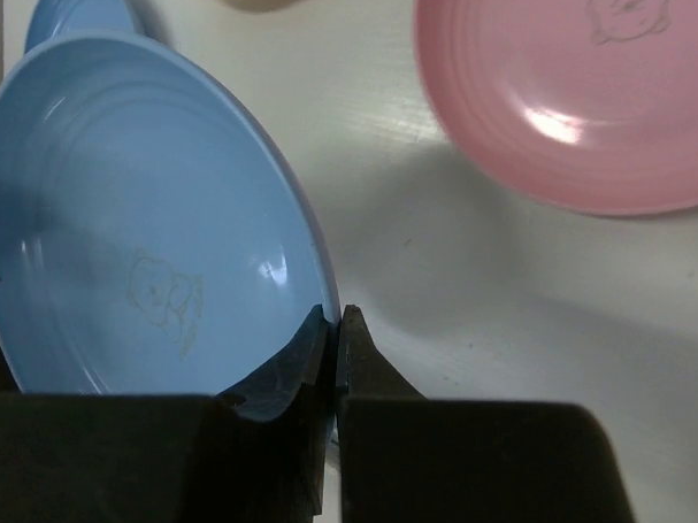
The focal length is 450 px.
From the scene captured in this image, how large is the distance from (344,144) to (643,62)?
169mm

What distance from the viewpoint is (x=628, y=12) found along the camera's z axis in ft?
0.683

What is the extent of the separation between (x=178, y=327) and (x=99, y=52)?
10.9cm

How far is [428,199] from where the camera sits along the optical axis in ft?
0.893

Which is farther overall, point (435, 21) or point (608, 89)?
point (435, 21)

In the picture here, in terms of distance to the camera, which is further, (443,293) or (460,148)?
(443,293)

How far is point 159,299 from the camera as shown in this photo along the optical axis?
19.8 cm

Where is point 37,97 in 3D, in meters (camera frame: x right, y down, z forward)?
(-0.124, -0.066, 0.179)

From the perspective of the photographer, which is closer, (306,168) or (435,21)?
(435,21)

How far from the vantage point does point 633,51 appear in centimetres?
20.9

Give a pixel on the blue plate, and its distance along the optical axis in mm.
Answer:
(138, 216), 191 mm

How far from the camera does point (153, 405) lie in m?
0.034

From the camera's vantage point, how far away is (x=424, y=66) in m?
0.249

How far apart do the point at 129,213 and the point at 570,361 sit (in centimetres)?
23.1

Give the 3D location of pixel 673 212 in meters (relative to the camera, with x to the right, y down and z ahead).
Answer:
(0.153, -0.023, 0.208)

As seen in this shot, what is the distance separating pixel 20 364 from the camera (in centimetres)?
22.7

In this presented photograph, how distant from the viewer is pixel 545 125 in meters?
0.233

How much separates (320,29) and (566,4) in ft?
0.496
